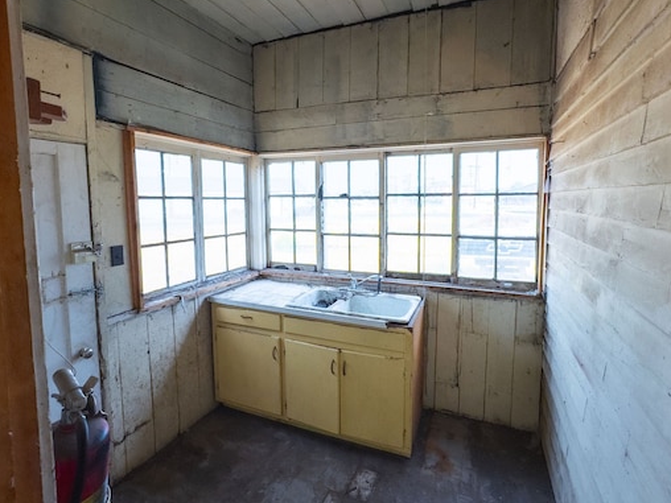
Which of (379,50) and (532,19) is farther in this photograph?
(379,50)

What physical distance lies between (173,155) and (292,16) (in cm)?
123

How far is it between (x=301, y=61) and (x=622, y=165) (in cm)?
222

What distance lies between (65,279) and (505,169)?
8.27ft

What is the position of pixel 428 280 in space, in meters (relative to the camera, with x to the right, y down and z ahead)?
(0.67, 0.20, 2.52)

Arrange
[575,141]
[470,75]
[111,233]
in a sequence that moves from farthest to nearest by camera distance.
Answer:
1. [470,75]
2. [111,233]
3. [575,141]

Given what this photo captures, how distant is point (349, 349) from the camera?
210 cm

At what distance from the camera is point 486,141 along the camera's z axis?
2180mm

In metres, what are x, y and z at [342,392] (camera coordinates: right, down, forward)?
(0.04, 0.85, 2.16)

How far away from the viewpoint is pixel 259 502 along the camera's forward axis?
1.83 metres

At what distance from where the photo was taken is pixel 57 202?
5.09 feet

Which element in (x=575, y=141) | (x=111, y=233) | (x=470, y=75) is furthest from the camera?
(x=470, y=75)

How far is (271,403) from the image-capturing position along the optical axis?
238 cm

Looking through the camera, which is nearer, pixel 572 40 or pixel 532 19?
pixel 572 40

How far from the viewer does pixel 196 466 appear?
2.06 metres

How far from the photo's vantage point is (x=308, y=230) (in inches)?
112

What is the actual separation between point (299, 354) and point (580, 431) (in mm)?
1450

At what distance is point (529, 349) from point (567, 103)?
1457 millimetres

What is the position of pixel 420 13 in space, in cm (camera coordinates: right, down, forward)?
(56, -156, 217)

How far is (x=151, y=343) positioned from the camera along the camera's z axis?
6.85ft

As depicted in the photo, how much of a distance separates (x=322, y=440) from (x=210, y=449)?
2.24ft

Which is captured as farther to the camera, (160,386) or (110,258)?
(160,386)

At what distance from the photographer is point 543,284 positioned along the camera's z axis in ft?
7.19
